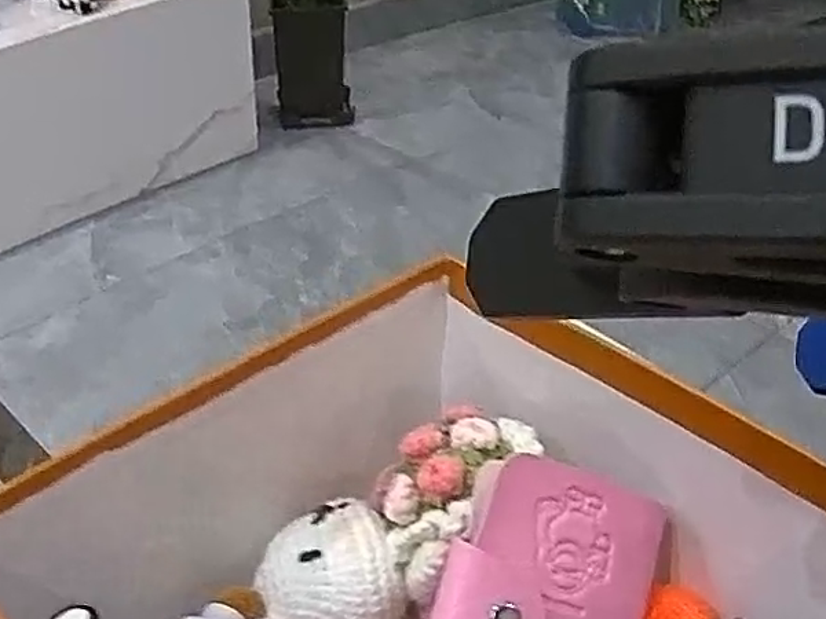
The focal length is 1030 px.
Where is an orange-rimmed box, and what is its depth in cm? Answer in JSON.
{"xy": [800, 468], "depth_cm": 30.2}
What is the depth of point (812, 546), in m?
0.310
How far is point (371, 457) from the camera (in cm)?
40.6
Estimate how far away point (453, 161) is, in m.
1.641
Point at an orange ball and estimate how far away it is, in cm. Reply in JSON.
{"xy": [679, 618], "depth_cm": 34.1}
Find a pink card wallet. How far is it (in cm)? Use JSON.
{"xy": [555, 594], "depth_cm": 31.5}
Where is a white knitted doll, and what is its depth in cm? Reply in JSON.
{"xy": [331, 574], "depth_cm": 34.6}
